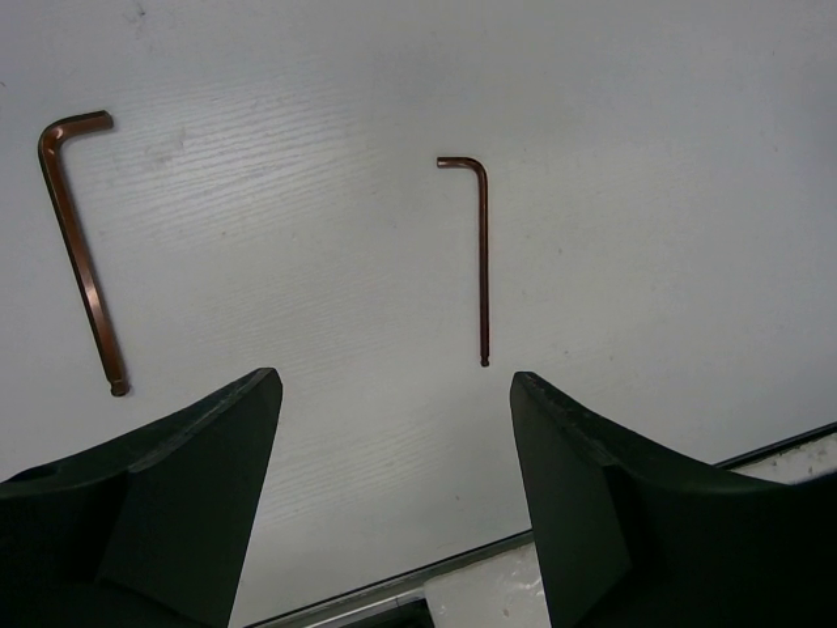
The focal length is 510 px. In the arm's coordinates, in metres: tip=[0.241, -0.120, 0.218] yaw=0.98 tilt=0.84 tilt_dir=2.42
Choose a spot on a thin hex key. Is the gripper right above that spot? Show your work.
Thin hex key: at (481, 262)
Going straight down, the gripper lands at: (362, 330)
Error right in the picture ≈ 0.082 m
Error up in the picture ≈ 0.047 m
Picture right, in the arm's axes = (cos(yaw), sin(yaw)) = (cos(0.98), sin(0.98)) = (0.557, 0.830)
Picture up, in the arm's axes = (-sin(yaw), cos(yaw)) = (-0.830, 0.557)
Move = error right * picture right + error up * picture up = 0.082 * (0.557, 0.830) + 0.047 * (-0.830, 0.557) = (0.007, 0.094) m
New position = tip + move = (0.241, -0.120) + (0.007, 0.094) = (0.248, -0.026) m
Length of the move = sqrt(0.007^2 + 0.094^2) = 0.094 m
Lined up (within 0.02 m)? 0.094 >= 0.02, so no
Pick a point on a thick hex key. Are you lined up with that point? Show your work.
Thick hex key: at (79, 249)
Going straight down, the gripper lands at: (362, 330)
Error right in the picture ≈ -0.181 m
Error up in the picture ≈ 0.052 m
Picture right, in the arm's axes = (cos(yaw), sin(yaw)) = (cos(0.98), sin(0.98)) = (0.557, 0.830)
Picture up, in the arm's axes = (-sin(yaw), cos(yaw)) = (-0.830, 0.557)
Move = error right * picture right + error up * picture up = -0.181 * (0.557, 0.830) + 0.052 * (-0.830, 0.557) = (-0.144, -0.121) m
New position = tip + move = (0.241, -0.120) + (-0.144, -0.121) = (0.097, -0.241) m
Length of the move = sqrt((-0.144)^2 + (-0.121)^2) = 0.188 m
Lined up (within 0.02 m)? 0.188 >= 0.02, so no
